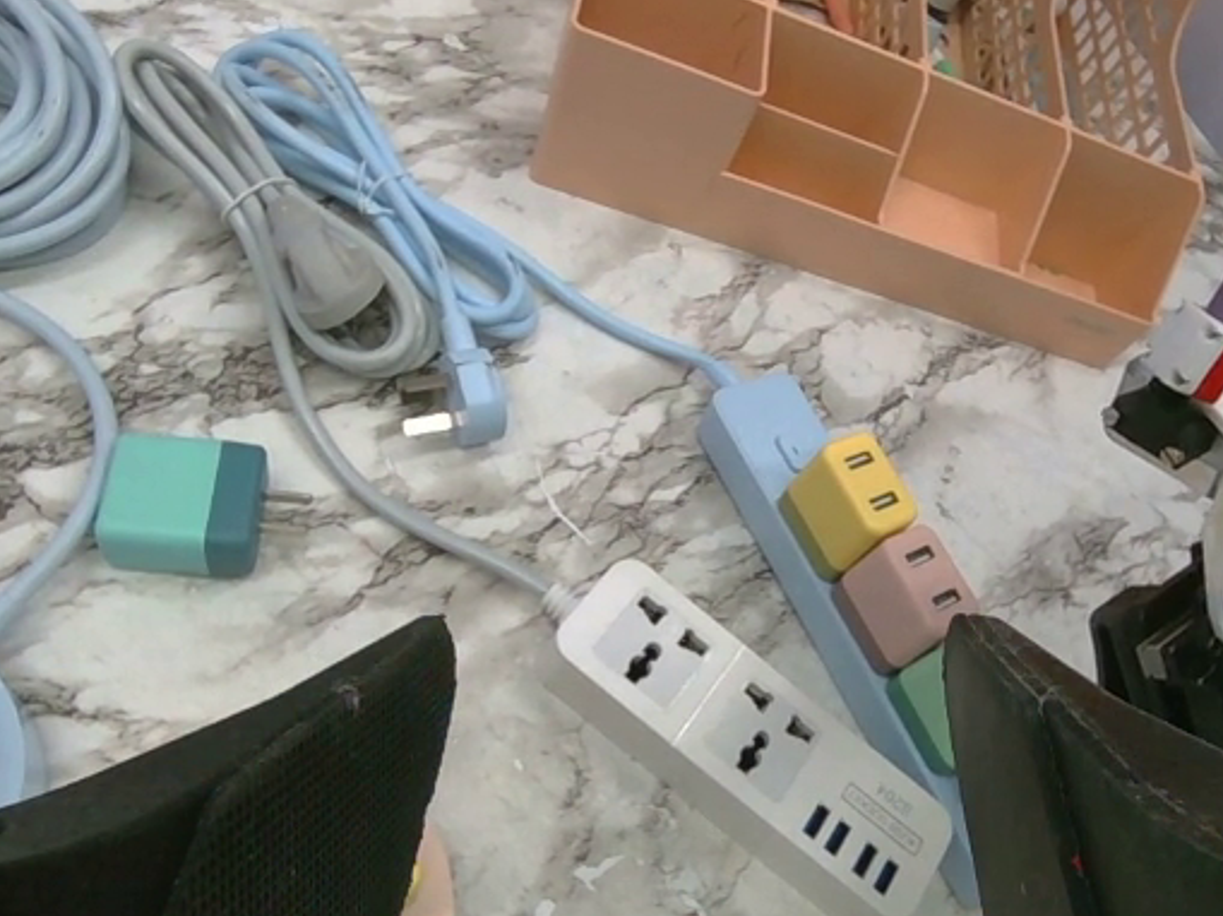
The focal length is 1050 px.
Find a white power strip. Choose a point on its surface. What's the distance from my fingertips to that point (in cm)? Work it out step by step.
Where the fingertips would meet: at (698, 638), depth ≈ 14.9 cm
White power strip: at (673, 688), depth ≈ 36.3 cm
Forward = object depth - fingertip depth = 36.3 - 14.9 = 21.4 cm
Right of the fingertips ≈ -1.9 cm
Down from the fingertips ≈ 4.4 cm
Straight-line distance = sqrt(forward^2 + right^2 + down^2) = sqrt(21.4^2 + (-1.9)^2 + 4.4^2) = 21.9 cm
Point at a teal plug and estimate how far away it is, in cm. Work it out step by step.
Position in the image: (183, 484)
Opposite edges: (176, 574), (187, 437)
Apparent size = sqrt((187 - 176)^2 + (574 - 437)^2) = 137 px
Real size ≈ 4.5 cm
Depth = focal length * real size / apparent size = 1050 * 4.5 / 137 = 34.5 cm
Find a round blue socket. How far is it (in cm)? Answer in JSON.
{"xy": [1, 765], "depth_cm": 28.1}
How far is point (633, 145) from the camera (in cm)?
46.4
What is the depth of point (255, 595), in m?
0.354
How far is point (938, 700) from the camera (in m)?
0.377
